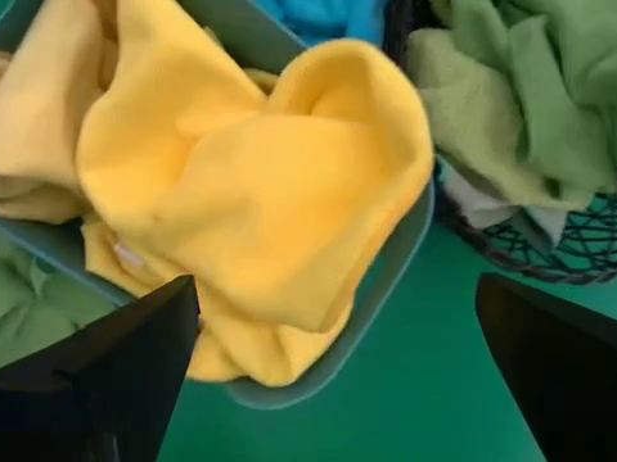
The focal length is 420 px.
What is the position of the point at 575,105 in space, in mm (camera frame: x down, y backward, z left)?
(-79, -263, -167)

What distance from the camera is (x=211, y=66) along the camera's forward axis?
0.726 ft

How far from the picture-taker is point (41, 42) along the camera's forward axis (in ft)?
0.698

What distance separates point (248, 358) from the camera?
0.775ft

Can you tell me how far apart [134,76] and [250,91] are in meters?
0.062

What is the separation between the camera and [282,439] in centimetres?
35.7

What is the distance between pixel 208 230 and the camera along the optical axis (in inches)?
8.21

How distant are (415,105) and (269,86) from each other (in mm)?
116

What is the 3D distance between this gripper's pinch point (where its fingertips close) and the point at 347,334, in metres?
0.156

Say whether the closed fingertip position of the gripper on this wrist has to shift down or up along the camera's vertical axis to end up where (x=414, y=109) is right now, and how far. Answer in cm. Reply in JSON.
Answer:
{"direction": "up", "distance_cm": 6.9}

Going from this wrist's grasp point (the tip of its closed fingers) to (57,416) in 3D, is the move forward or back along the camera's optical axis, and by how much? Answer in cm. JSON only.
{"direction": "back", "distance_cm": 5.6}

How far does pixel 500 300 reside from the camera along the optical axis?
9.6 centimetres

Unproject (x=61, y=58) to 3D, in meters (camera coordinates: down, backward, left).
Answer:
(-0.092, -0.215, 0.132)

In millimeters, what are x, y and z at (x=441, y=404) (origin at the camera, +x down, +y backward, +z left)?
(168, -402, -128)

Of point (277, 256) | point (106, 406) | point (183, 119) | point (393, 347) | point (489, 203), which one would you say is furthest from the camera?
point (393, 347)

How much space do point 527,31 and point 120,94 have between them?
0.254 metres

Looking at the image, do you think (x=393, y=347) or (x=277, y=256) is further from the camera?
(x=393, y=347)

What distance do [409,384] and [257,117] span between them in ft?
0.971

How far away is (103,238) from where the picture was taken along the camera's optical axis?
0.826ft

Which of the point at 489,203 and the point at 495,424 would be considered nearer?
the point at 489,203

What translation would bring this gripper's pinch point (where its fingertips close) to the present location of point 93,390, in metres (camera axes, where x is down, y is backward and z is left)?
(0.005, 0.049, 0.039)

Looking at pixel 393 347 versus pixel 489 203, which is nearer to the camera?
pixel 489 203

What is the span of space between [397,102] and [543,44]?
0.156 m

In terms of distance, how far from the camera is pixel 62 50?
0.710 feet

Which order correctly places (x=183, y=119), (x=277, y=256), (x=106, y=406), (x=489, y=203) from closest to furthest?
1. (x=106, y=406)
2. (x=277, y=256)
3. (x=183, y=119)
4. (x=489, y=203)

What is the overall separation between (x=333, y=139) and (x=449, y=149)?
0.126 m

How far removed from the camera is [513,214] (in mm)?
342
